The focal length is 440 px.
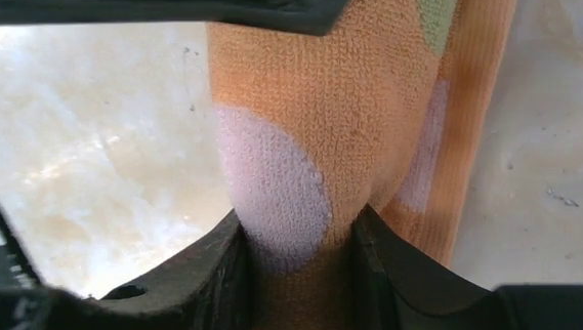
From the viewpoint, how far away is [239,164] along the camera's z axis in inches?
4.13

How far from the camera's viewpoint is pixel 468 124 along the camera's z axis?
0.414ft

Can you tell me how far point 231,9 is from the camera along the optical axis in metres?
0.064

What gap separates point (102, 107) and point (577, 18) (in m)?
0.168

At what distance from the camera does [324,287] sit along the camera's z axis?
0.113 m

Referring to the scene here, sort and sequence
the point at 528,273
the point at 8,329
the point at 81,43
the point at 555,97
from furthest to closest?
the point at 81,43 > the point at 528,273 > the point at 555,97 > the point at 8,329

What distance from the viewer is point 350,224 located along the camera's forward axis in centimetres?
11.3

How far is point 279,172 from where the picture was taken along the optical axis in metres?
0.102

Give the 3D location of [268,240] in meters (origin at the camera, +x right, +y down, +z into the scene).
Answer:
(-0.005, 0.018, 0.109)

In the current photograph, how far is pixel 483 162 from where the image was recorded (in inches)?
5.52

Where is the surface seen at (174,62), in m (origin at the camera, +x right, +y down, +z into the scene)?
(-0.042, -0.038, 0.163)

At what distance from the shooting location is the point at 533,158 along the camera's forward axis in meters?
0.135

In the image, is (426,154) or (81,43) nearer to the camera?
(426,154)

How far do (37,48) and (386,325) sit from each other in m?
0.176

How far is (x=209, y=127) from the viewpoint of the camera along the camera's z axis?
0.548 ft

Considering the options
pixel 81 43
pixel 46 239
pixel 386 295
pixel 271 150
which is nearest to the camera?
pixel 386 295

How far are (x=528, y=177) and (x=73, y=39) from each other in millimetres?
172

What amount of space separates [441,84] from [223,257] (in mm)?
76

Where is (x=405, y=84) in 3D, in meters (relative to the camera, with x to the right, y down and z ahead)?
(0.027, -0.019, 0.104)

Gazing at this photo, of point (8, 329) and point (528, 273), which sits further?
point (528, 273)

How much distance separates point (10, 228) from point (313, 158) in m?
0.183

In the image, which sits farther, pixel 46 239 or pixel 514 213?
pixel 46 239

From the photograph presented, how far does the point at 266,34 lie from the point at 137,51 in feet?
0.295
